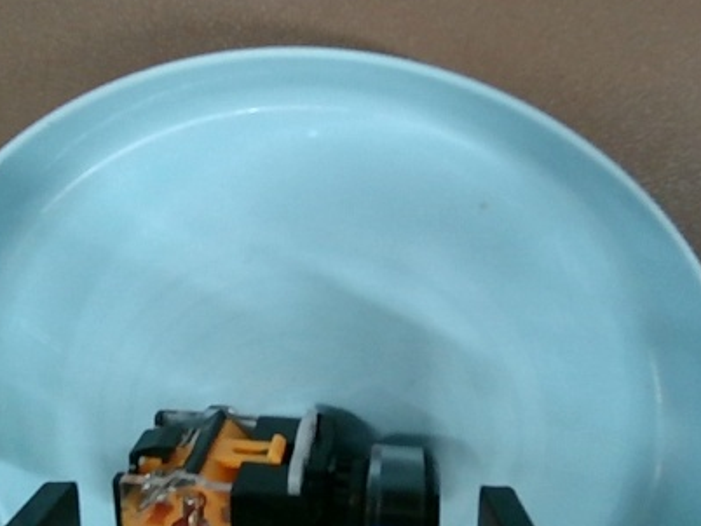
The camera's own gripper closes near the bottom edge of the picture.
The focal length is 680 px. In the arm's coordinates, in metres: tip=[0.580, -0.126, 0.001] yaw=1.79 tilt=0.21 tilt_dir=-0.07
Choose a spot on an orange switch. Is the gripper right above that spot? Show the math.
Orange switch: at (272, 512)
Going straight down, the gripper lands at: (278, 522)
Offset right in the picture ~ 0.003 m
Offset up in the picture ~ 0.021 m
Picture right, in the arm's axes = (cos(yaw), sin(yaw)) = (cos(1.79), sin(1.79)) = (-0.217, 0.976)
Picture up, in the arm's axes = (-sin(yaw), cos(yaw)) = (-0.976, -0.217)
Move = offset right * picture right + offset up * picture up = 0.003 * (-0.217, 0.976) + 0.021 * (-0.976, -0.217) = (-0.021, -0.002) m
Goal = tip + move = (0.580, -0.126) + (-0.021, -0.002) = (0.559, -0.128) m
Distance to move = sqrt((-0.021)**2 + (-0.002)**2) = 0.021 m
Lined up (within 0.02 m)? 0.021 >= 0.02, so no
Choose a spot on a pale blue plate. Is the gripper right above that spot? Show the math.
Pale blue plate: at (281, 190)
Going straight down, the gripper lands at: (278, 522)
Offset right in the picture ~ 0.004 m
Offset up in the picture ~ 0.081 m
Picture right, in the arm's axes = (cos(yaw), sin(yaw)) = (cos(1.79), sin(1.79)) = (-0.217, 0.976)
Picture up, in the arm's axes = (-sin(yaw), cos(yaw)) = (-0.976, -0.217)
Move = offset right * picture right + offset up * picture up = 0.004 * (-0.217, 0.976) + 0.081 * (-0.976, -0.217) = (-0.080, -0.014) m
Goal = tip + move = (0.580, -0.126) + (-0.080, -0.014) = (0.500, -0.140) m
Distance to move = sqrt((-0.080)**2 + (-0.014)**2) = 0.081 m
Lined up (within 0.02 m)? 0.081 >= 0.02, so no
